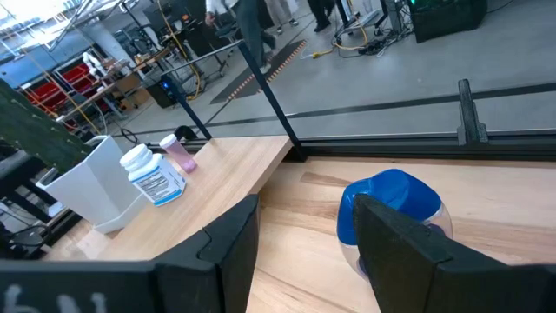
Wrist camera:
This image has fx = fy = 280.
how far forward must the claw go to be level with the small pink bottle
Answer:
I'd say 30.7 centimetres.
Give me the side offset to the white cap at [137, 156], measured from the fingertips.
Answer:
Just about 19.9 centimetres to the left.
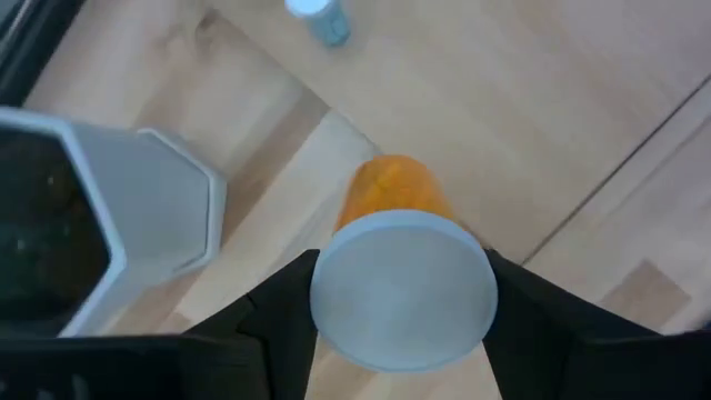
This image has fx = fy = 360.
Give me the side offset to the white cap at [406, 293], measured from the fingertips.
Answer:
Just about 0.1 centimetres to the right.
